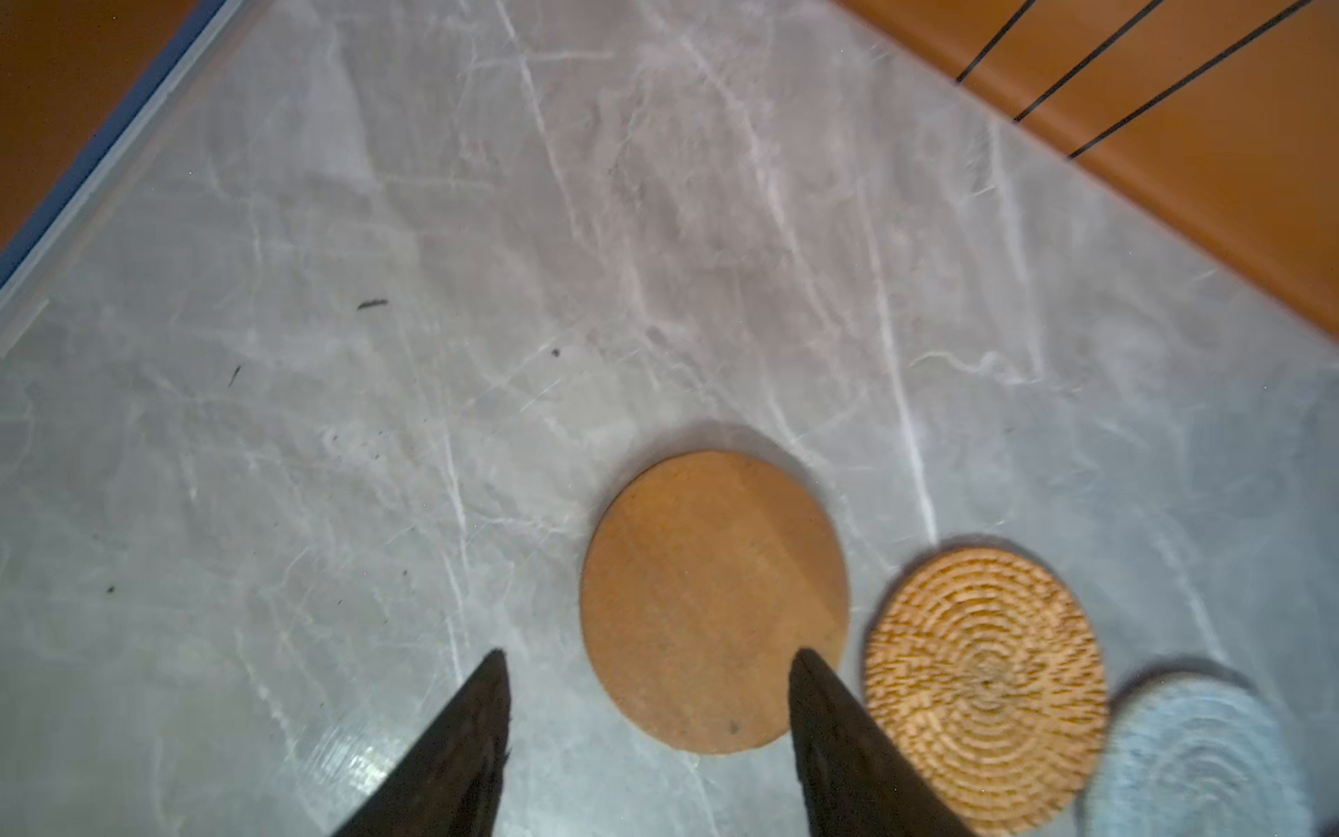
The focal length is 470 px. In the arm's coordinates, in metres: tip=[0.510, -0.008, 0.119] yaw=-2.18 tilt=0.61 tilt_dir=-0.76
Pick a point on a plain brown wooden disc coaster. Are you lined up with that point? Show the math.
Plain brown wooden disc coaster: pixel (713, 602)
Spot straight below the gripper: (623, 583)
Offset right in the picture ~ 0.036 m
Offset up in the picture ~ -0.008 m
Picture right, in the arm's axes = (cos(yaw), sin(yaw)) = (cos(-2.18), sin(-2.18)) = (-0.572, -0.820)
Picture up, in the arm's axes = (-sin(yaw), cos(yaw)) = (0.820, -0.572)
Move = offset right * picture right + offset up * picture up = 0.036 * (-0.572, -0.820) + (-0.008) * (0.820, -0.572) = (-0.027, -0.025) m
New position = tip + move = (0.510, -0.008) + (-0.027, -0.025) = (0.483, -0.033) m
Distance to move = sqrt((-0.027)**2 + (-0.025)**2) = 0.037 m
Lined up (within 0.02 m)? 0.037 >= 0.02, so no
